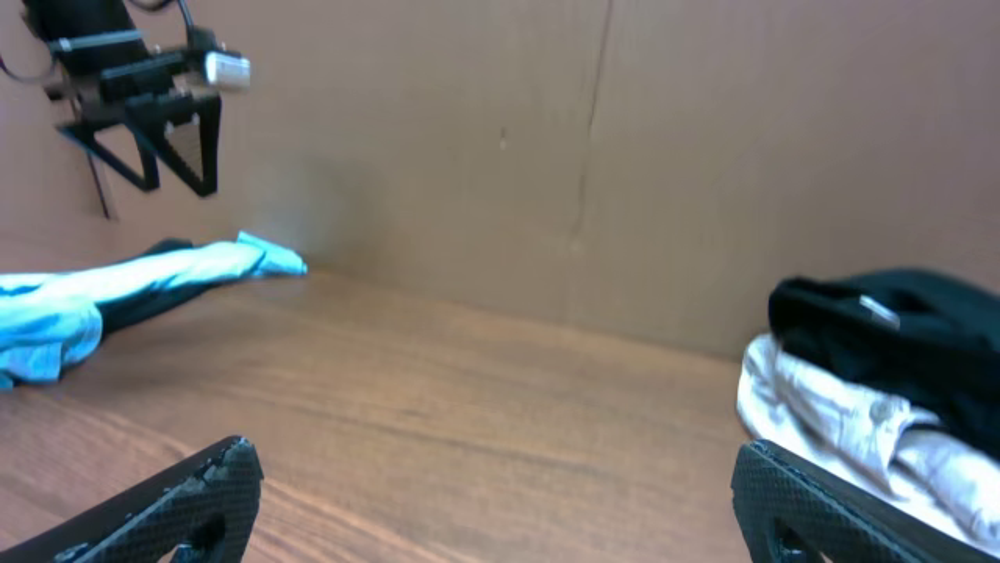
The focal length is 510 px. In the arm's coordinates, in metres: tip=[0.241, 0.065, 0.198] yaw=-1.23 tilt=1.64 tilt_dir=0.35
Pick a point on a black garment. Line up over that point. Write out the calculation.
Black garment: at (917, 352)
Where the gripper would land: below the image
Gap right in the image ≈ 0.293 m
Gap up in the image ≈ 0.227 m
Image right, in the arm's axes = (cos(yaw), sin(yaw)) = (cos(-1.23), sin(-1.23)) = (0.334, -0.942)
Image up, in the arm's axes = (-sin(yaw), cos(yaw)) = (0.942, 0.334)
Move = gap right * image right + gap up * image up = 0.293 * (0.334, -0.942) + 0.227 * (0.942, 0.334) = (0.312, -0.200) m
Target = tip + move = (0.241, 0.065) + (0.312, -0.200) = (0.553, -0.135) m
Length of the move = sqrt(0.312^2 + (-0.200)^2) = 0.371 m
Lined up already (within 0.02 m)? 0.371 >= 0.02, so no
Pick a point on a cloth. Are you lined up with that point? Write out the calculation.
Cloth: at (846, 424)
Where the gripper would land: below the image
Gap right in the image ≈ 0.267 m
Gap up in the image ≈ 0.231 m
Image right, in the arm's axes = (cos(yaw), sin(yaw)) = (cos(-1.23), sin(-1.23)) = (0.334, -0.942)
Image up, in the arm's axes = (-sin(yaw), cos(yaw)) = (0.942, 0.334)
Move = gap right * image right + gap up * image up = 0.267 * (0.334, -0.942) + 0.231 * (0.942, 0.334) = (0.307, -0.174) m
Target = tip + move = (0.241, 0.065) + (0.307, -0.174) = (0.548, -0.109) m
Length of the move = sqrt(0.307^2 + (-0.174)^2) = 0.353 m
Lined up (within 0.02 m)? 0.353 >= 0.02, so no
